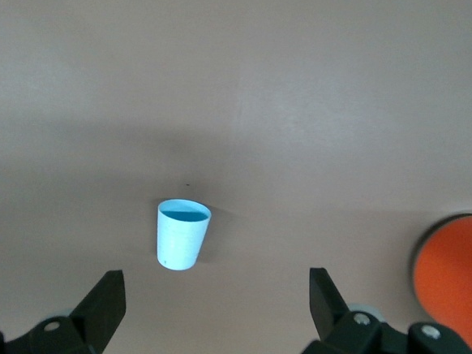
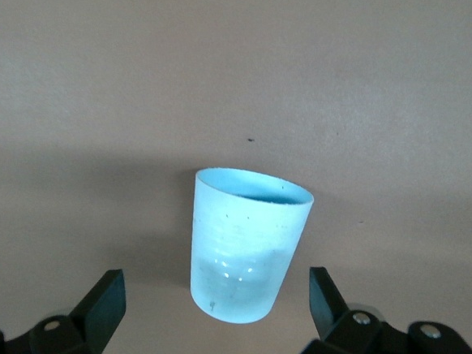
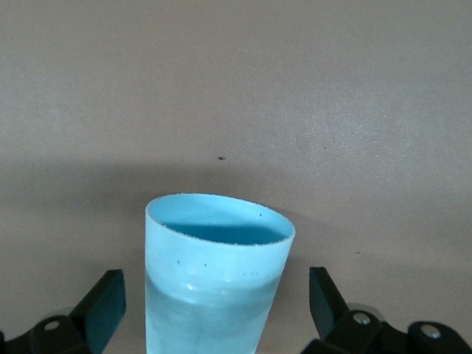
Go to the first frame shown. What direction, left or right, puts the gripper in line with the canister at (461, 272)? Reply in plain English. With the gripper as reference, the canister at (461, 272) sits to the right.
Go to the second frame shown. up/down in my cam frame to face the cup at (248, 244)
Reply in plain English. For the fingers to point right at the cup at (248, 244), the wrist-cam view says move up.
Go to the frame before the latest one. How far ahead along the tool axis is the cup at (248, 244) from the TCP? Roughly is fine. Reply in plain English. Depth-wise, along the approach, the cup at (248, 244) lies in front of the fingers by 8 mm.
